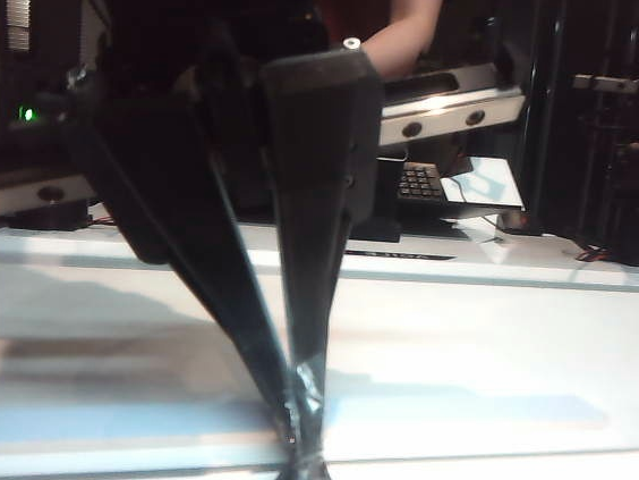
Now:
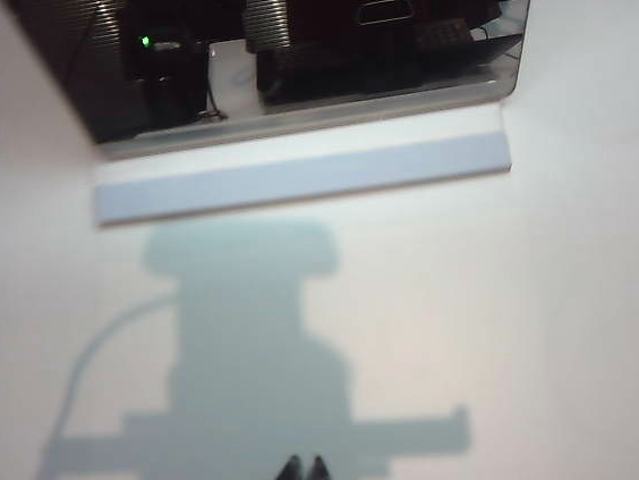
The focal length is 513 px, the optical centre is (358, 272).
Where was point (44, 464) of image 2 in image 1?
out of view
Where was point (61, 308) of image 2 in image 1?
out of view
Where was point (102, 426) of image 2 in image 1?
out of view
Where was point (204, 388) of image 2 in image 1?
out of view
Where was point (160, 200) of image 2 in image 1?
out of view
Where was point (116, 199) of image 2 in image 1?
out of view
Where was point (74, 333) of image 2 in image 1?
out of view
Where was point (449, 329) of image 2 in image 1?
out of view
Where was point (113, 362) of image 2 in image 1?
out of view
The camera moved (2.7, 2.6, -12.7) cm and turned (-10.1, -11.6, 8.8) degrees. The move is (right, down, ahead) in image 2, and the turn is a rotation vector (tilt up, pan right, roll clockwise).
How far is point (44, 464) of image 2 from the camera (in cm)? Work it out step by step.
Match in image 1: out of view, so can't triangulate
Depth by eye ≈ 23.0 cm
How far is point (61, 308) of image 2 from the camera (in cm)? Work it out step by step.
Match in image 1: out of view, so can't triangulate
Depth by eye ≈ 23.6 cm
